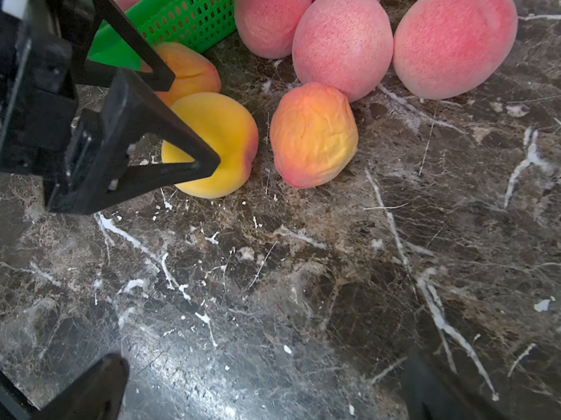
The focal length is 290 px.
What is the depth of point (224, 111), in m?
0.22
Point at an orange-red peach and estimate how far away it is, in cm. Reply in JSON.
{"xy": [313, 132], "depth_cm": 20.7}
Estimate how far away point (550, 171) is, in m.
0.23
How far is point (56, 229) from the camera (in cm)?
30.4
